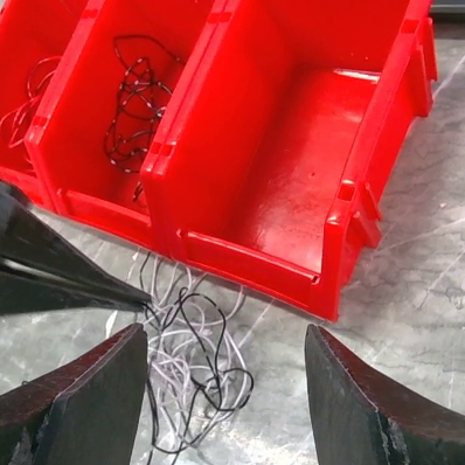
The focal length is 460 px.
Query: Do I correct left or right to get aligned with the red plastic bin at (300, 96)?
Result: Right.
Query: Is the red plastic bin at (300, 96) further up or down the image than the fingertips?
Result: Up.
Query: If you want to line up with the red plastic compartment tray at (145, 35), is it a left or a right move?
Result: Left.
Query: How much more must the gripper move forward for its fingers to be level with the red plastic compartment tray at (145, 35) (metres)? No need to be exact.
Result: ~0.30 m.
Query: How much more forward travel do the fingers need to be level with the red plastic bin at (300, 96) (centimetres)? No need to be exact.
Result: ~23 cm.
